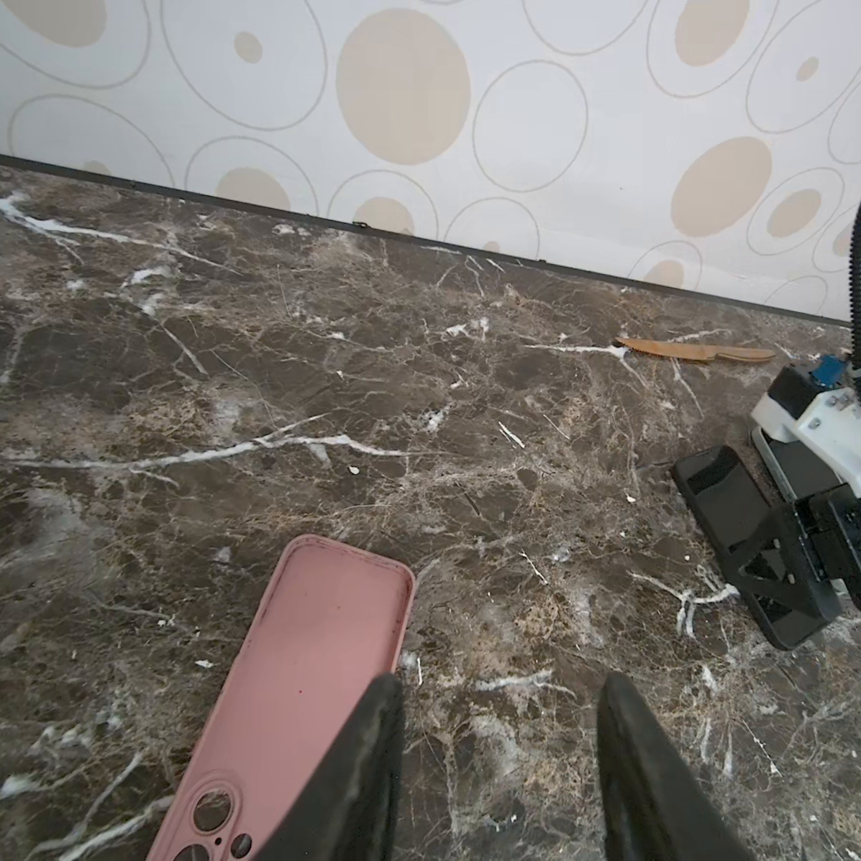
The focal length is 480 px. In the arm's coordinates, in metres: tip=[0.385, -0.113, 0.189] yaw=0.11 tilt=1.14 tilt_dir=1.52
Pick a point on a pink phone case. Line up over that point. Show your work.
Pink phone case: pixel (325, 637)
Spot straight below the gripper: (366, 776)
Gap right in the picture ~ -0.030 m
Gap up in the picture ~ 0.056 m
Picture right, in the arm's axes = (cos(yaw), sin(yaw)) = (cos(0.11), sin(0.11)) = (0.994, 0.110)
Picture up, in the arm's axes = (-sin(yaw), cos(yaw)) = (-0.110, 0.994)
Move = gap right * picture right + gap up * picture up = -0.030 * (0.994, 0.110) + 0.056 * (-0.110, 0.994) = (-0.036, 0.052) m
New position = tip + move = (0.385, -0.113) + (-0.036, 0.052) = (0.349, -0.061) m
Length of the move = sqrt((-0.036)**2 + 0.052**2) = 0.063 m
Already lined up (within 0.02 m)? 0.063 >= 0.02, so no
